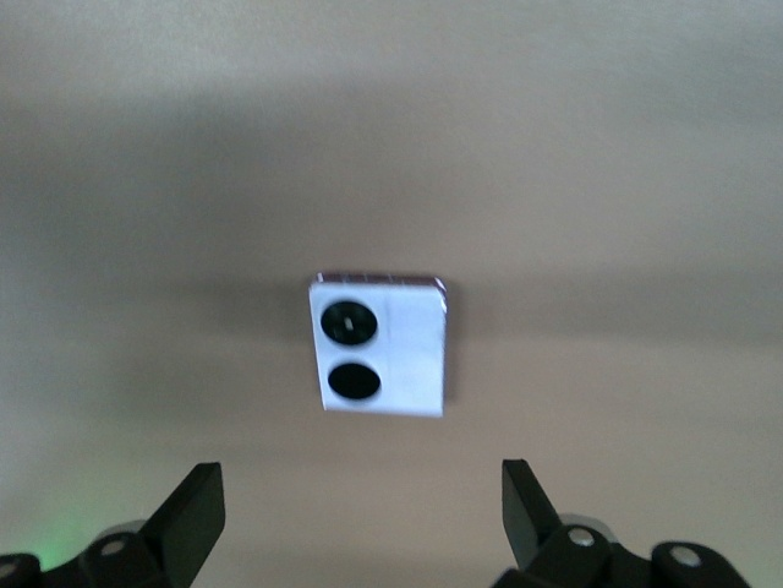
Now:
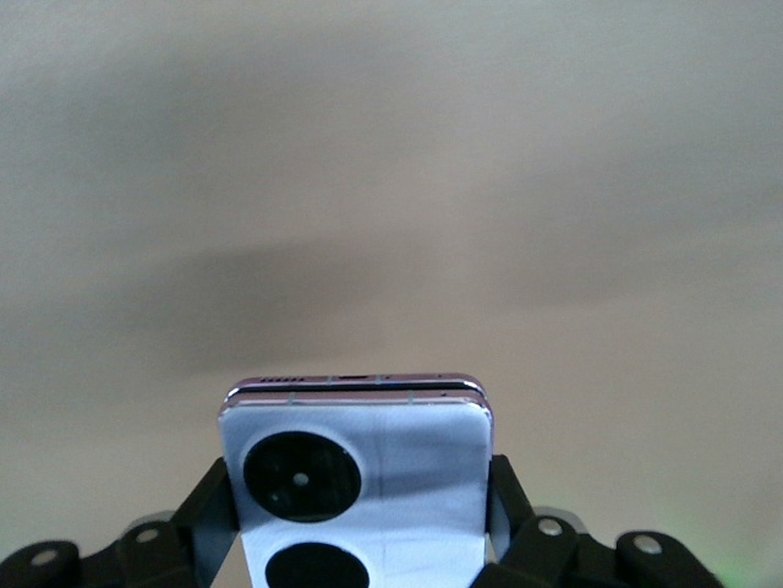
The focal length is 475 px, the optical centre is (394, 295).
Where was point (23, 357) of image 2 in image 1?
[367, 269]
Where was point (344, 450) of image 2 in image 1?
moved
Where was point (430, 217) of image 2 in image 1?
out of view
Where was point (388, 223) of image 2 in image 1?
out of view
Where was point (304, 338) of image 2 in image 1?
[737, 318]
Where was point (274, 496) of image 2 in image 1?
moved
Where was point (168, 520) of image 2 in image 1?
on the gripper
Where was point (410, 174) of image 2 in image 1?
out of view
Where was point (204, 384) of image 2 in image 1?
[568, 353]
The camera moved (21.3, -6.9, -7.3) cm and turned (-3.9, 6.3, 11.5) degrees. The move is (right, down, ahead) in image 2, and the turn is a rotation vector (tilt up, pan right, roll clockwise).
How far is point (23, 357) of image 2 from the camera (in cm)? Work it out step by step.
In image 1: (367, 269)
Lens distortion: small
Without the rotation = (367, 269) rotated by (3.9, -6.3, -11.5) degrees = (306, 247)
Shift in x = 306 - 23 = 283 px
Pixels from centre = 306 - 394 = -88 px
Depth = (focal length * move right - pixels from centre * move ahead) / shift = (475 * 21.3 - (-88) * (-7.3)) / 283 = (10117.5 - 642.4) / 283 = 9475.1 / 283 = 33.5 cm
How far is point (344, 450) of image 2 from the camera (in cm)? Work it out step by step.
In image 1: it moved, so can't triangulate
Depth ≈ 12.8 cm
